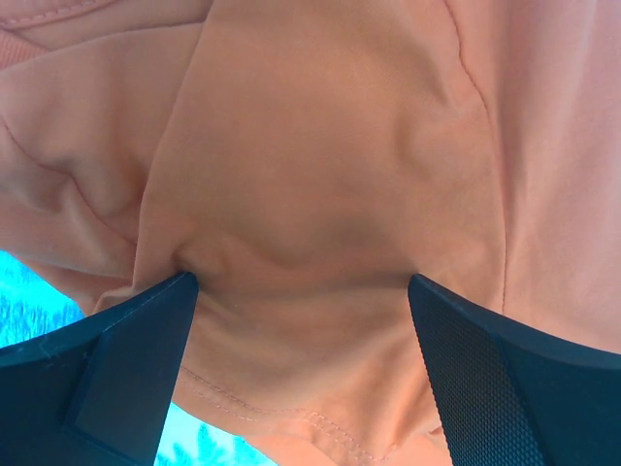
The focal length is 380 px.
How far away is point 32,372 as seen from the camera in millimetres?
61

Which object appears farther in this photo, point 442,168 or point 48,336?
point 442,168

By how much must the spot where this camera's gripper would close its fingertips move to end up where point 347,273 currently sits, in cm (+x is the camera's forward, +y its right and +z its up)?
(-0.3, 1.9, 0.4)

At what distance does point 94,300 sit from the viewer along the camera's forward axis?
0.463ft

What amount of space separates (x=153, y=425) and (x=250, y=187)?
79mm

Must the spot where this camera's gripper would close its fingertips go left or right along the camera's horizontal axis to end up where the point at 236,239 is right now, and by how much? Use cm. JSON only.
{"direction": "left", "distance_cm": 2.3}

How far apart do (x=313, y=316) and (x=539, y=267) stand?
0.09m

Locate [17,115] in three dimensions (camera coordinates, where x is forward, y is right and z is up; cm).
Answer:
(11.8, -9.0, 3.8)

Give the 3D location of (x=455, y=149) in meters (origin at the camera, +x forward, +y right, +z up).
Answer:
(0.129, 0.052, 0.030)

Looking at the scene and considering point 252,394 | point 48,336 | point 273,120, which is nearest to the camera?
point 48,336

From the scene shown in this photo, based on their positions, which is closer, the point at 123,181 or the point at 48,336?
the point at 48,336

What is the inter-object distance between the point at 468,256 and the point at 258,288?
3.17 inches

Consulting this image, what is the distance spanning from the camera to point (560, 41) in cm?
11.5

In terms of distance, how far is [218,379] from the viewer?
0.508 ft

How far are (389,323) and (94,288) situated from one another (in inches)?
4.49

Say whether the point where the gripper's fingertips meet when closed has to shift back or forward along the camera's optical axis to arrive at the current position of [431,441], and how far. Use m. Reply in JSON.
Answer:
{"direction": "forward", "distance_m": 0.032}

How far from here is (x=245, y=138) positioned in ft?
0.41

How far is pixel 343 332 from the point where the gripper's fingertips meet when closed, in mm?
27

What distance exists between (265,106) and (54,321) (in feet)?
0.40

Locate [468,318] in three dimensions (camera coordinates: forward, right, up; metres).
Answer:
(0.097, 0.042, -0.021)

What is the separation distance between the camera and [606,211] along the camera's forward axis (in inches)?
5.38

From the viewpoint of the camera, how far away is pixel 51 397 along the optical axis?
0.216 feet

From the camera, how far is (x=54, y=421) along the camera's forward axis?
6.7cm

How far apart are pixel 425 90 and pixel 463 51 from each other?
0.02 m

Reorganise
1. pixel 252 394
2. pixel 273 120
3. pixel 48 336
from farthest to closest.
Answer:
pixel 252 394, pixel 273 120, pixel 48 336

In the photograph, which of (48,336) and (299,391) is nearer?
(48,336)

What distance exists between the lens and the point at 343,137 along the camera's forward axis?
126 mm
